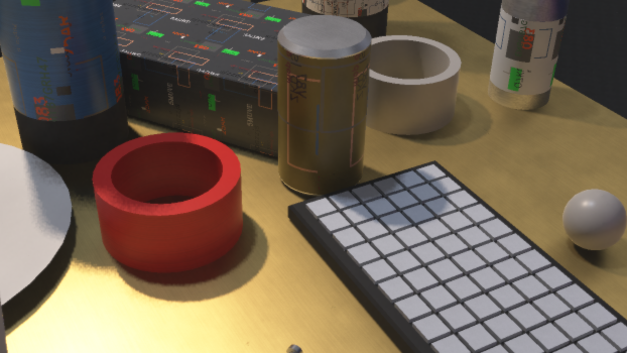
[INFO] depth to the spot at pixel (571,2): 2786 mm
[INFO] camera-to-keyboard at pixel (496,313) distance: 497 mm
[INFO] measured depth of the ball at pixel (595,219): 547 mm
